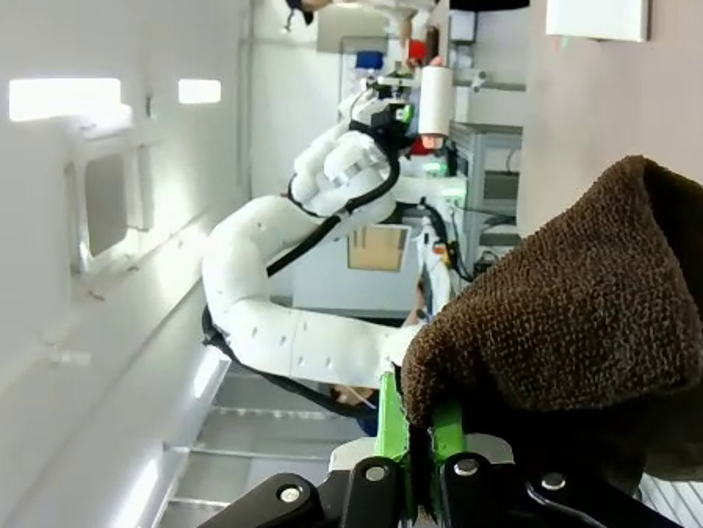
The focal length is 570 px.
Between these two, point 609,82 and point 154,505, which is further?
point 154,505

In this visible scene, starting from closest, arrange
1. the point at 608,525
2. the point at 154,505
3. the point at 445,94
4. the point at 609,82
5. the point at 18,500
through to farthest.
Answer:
the point at 608,525 < the point at 609,82 < the point at 445,94 < the point at 18,500 < the point at 154,505

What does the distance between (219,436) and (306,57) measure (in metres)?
3.814

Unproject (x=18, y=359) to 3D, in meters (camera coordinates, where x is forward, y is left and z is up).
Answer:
(2.116, 1.411, -0.413)

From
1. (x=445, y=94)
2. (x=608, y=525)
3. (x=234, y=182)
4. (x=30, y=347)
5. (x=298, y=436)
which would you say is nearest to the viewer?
(x=608, y=525)

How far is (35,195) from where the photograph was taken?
7.351ft

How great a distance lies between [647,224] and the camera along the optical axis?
113 mm

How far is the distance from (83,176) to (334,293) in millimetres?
3454

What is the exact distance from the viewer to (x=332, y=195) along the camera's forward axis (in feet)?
3.890

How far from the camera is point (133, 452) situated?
3247 millimetres

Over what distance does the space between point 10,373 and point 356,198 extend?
5.852 ft

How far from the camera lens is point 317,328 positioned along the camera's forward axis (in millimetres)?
877

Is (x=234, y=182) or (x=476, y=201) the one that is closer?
(x=476, y=201)

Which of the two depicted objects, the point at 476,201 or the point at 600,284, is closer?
the point at 600,284

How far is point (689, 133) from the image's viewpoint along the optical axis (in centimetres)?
43.3

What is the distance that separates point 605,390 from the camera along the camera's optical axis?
0.109m

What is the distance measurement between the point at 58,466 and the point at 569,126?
8.577 ft

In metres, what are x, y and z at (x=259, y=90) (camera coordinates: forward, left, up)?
(5.750, 0.985, 1.800)

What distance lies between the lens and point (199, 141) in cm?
446.8

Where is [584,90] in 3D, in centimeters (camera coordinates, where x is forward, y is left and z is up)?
(68.6, -30.5, 22.8)

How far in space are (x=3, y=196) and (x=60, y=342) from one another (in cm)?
79.3

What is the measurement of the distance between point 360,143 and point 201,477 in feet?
11.301

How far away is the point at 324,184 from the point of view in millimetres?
1189
